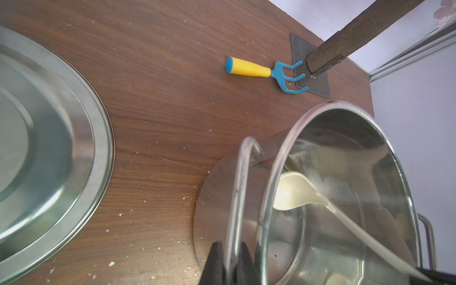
<question>depth of the pot handle at (239, 186)</question>
<answer>approximately 8.6 cm</answer>
<question>Tell me the sideways offset of the pot handle at (239, 186) relative to the end effector.</question>
<answer>0.6 cm right</answer>
